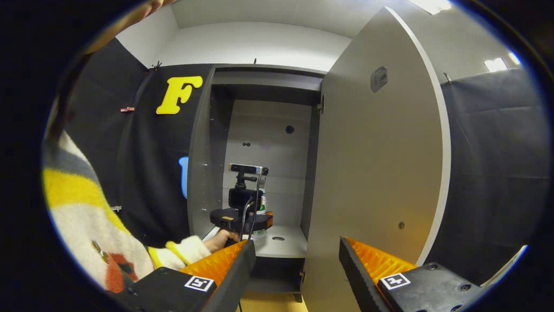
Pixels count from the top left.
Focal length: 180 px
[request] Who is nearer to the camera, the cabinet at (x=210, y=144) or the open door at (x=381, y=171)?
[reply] The open door
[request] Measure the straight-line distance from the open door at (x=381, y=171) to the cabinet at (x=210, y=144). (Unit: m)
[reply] 0.463 m
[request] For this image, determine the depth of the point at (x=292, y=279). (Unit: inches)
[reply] 17.9 in
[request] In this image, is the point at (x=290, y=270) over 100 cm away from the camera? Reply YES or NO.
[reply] NO
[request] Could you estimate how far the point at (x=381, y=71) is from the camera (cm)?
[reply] 16.9 cm
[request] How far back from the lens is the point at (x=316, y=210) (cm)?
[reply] 38.2 cm
